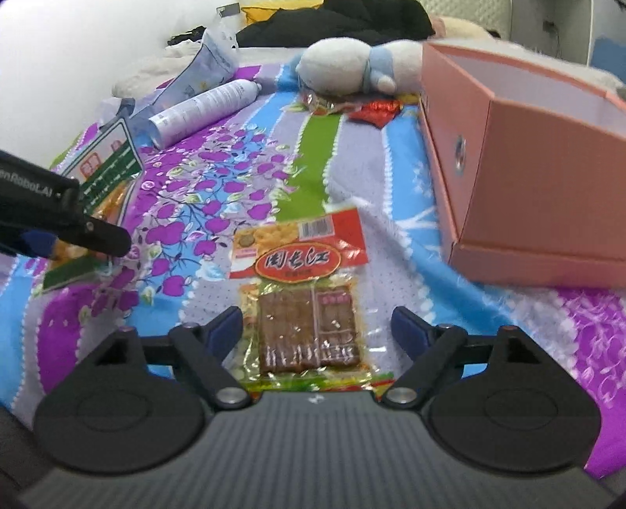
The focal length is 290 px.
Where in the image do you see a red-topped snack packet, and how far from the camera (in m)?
(301,275), 0.190 m

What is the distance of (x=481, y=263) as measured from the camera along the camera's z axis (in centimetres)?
15.9

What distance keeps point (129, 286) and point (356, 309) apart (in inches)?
6.64

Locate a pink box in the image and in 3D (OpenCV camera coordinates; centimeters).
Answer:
(527, 175), at (10.6, -3.4, 11.7)

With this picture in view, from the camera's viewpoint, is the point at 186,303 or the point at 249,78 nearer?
the point at 186,303

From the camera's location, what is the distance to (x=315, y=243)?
0.211m

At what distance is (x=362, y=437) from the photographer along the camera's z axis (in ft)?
0.146

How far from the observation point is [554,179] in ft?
0.367

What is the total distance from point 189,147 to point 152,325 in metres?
0.288

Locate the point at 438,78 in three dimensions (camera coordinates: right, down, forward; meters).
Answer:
(0.112, -0.153, 0.222)

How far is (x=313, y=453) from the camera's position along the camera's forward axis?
0.134ft

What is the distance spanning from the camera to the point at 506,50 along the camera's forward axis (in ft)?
2.066

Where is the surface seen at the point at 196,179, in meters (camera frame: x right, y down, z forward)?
(-0.132, -0.069, 0.294)

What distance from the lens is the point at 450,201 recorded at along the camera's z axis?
0.186 metres

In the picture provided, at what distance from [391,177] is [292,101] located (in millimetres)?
283

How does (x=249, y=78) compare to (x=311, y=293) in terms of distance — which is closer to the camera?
(x=311, y=293)

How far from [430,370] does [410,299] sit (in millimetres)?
108

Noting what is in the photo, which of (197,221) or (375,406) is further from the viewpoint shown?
(197,221)

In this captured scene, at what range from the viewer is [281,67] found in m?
0.522
